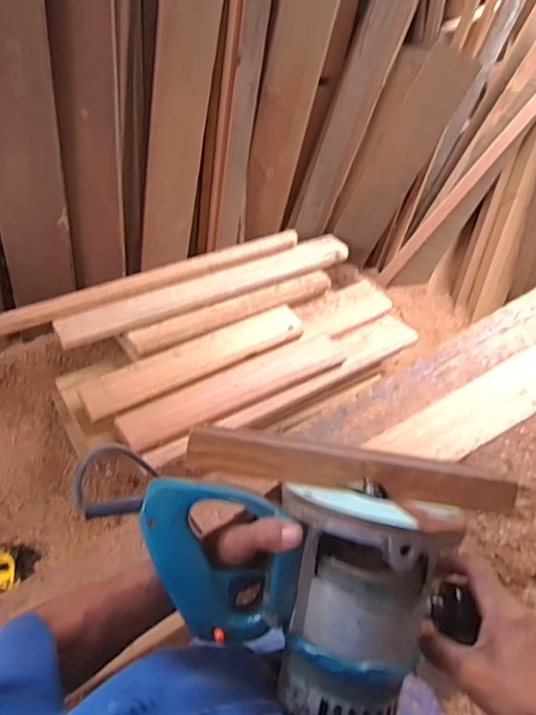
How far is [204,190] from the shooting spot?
44.96 inches

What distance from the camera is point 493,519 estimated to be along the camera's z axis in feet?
4.557

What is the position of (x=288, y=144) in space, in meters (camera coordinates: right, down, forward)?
(0.042, -0.474, 1.155)

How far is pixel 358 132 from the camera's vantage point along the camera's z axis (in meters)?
1.236

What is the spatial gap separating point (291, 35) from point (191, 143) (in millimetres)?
271

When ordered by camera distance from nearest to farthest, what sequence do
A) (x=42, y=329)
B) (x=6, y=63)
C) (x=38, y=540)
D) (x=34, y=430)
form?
(x=6, y=63)
(x=38, y=540)
(x=34, y=430)
(x=42, y=329)

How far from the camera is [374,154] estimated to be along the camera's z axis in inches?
50.11

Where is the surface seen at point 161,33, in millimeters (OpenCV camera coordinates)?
(-191, -575, 906)

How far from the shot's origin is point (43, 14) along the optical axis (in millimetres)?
801

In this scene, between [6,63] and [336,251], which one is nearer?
[6,63]

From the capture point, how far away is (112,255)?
3.638ft

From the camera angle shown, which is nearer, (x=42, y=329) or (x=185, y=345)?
(x=185, y=345)

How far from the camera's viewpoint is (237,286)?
1177 millimetres

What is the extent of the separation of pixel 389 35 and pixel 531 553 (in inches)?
50.54

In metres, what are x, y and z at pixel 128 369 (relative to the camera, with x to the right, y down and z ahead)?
(-0.280, 0.024, 0.985)

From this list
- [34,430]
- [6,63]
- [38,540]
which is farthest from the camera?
[34,430]

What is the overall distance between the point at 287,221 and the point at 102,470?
30.39 inches

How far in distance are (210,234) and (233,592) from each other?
94.0cm

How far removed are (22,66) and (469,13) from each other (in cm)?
91.0

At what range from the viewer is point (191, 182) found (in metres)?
1.110

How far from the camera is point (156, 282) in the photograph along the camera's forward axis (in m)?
1.094

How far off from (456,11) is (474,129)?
0.288 metres

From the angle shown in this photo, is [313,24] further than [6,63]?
Yes
